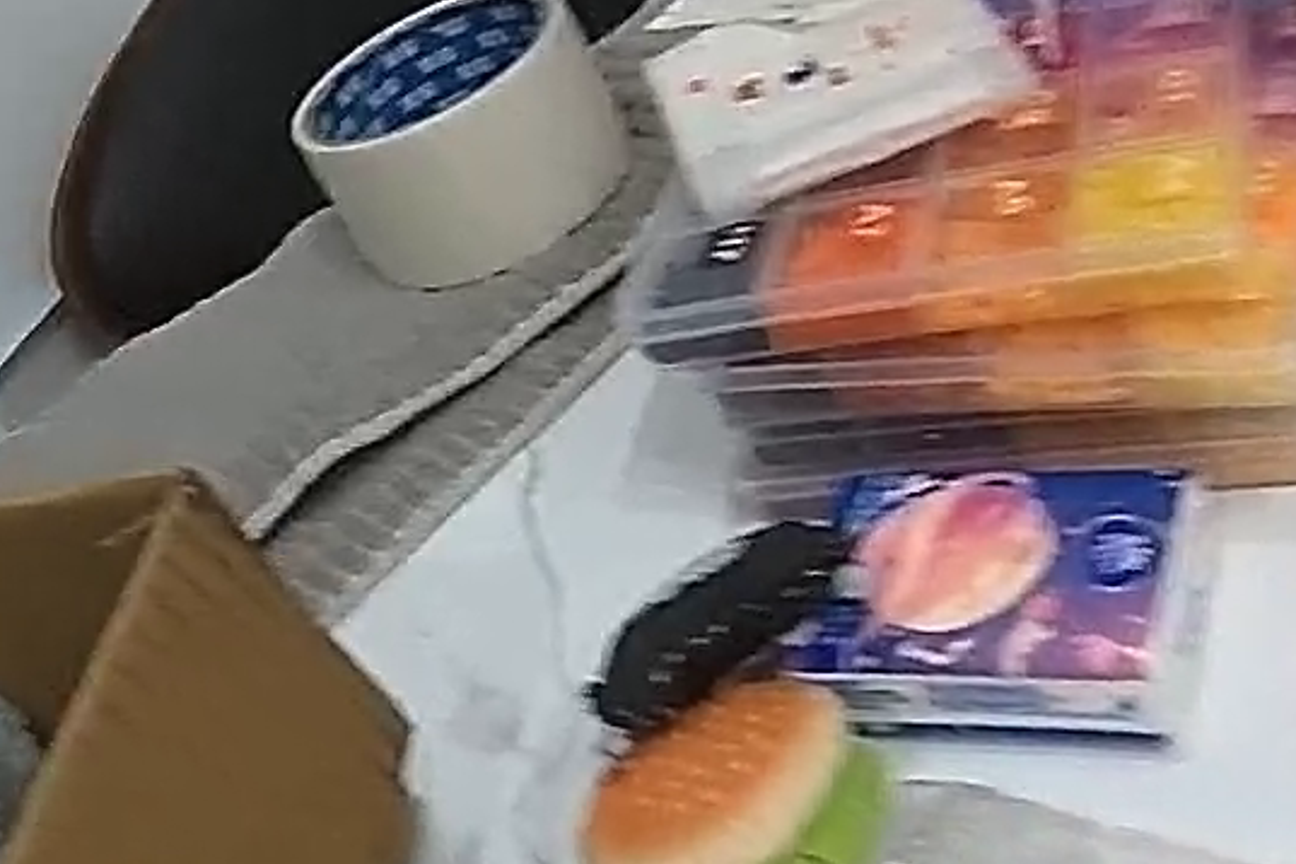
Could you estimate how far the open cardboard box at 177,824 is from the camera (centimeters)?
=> 29.0 centimeters.
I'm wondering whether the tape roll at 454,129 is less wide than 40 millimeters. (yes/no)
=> No.
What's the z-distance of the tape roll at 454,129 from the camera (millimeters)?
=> 461 millimeters.
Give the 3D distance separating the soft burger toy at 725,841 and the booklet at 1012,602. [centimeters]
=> 7.1 centimeters.
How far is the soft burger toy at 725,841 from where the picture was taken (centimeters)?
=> 28.8 centimeters.
